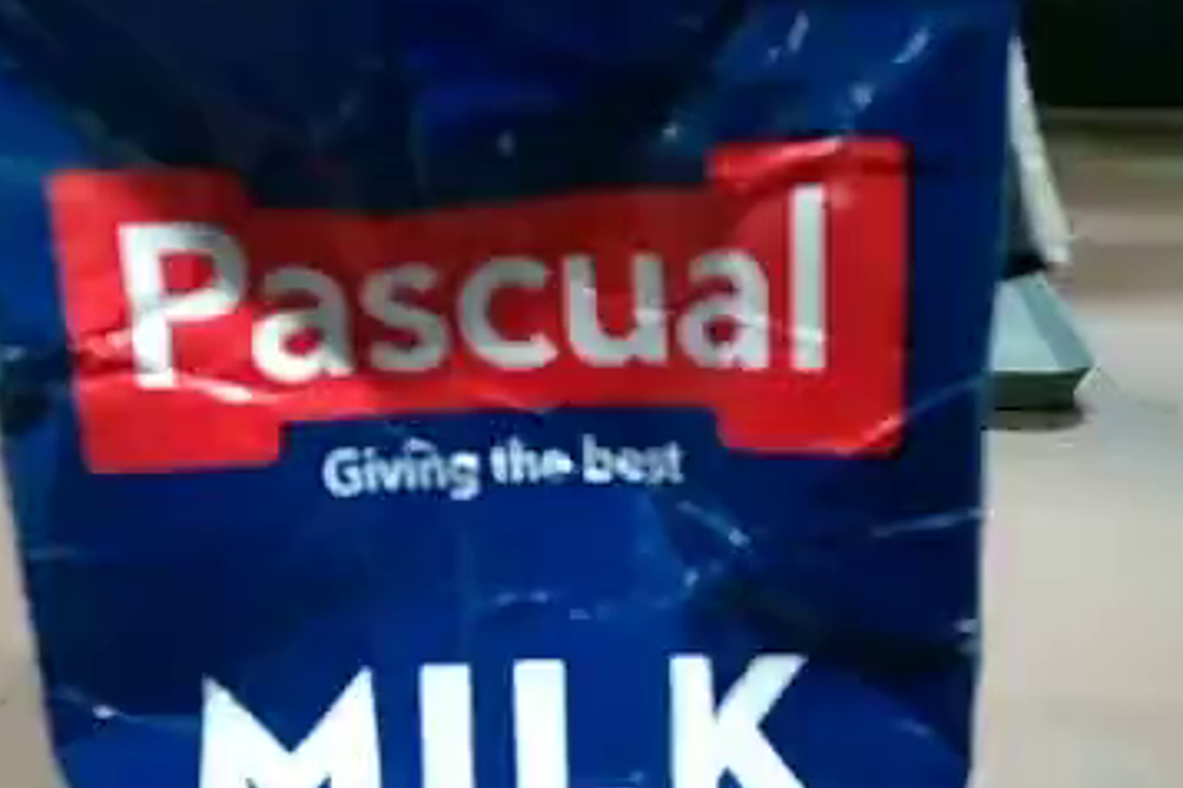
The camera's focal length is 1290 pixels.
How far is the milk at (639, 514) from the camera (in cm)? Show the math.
True size ≈ 5.7 cm
Endpoints: (11, 514), (982, 514)
Size in the image = 982 − 11 = 971 px
Distance = focal length × true size / size in the image = 1290 × 5.7 / 971 = 7.6 cm
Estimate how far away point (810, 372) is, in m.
0.075
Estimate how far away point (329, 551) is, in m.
0.077
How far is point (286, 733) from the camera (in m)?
0.079
